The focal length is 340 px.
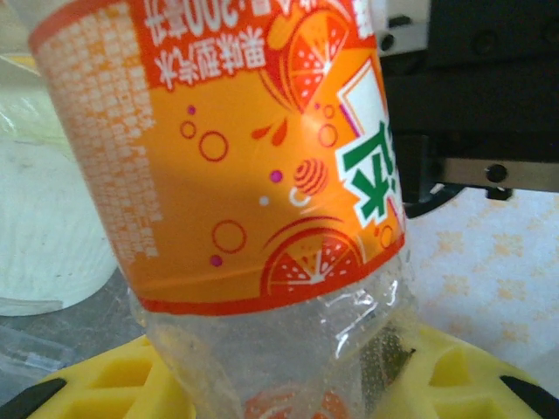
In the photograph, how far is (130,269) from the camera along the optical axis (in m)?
0.064

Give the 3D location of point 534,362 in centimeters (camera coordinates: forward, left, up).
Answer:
(66.7, -50.7, -29.9)

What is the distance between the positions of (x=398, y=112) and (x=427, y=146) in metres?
0.016

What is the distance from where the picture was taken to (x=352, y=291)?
61 mm

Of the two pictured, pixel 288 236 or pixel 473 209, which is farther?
pixel 473 209

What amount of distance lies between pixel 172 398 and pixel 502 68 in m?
0.117

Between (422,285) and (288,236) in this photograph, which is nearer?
(288,236)

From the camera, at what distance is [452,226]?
64.5 cm

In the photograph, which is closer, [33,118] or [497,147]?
[497,147]

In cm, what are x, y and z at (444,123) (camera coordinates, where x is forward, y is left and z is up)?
(11.2, -5.6, 2.9)

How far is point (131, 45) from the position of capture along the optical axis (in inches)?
1.97

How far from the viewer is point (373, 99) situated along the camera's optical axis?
0.200 ft

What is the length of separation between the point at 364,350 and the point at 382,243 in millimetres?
19

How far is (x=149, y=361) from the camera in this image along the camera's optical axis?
0.070 meters

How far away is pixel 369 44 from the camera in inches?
2.38

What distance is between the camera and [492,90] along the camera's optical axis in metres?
0.100

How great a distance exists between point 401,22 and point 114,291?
46.1 centimetres
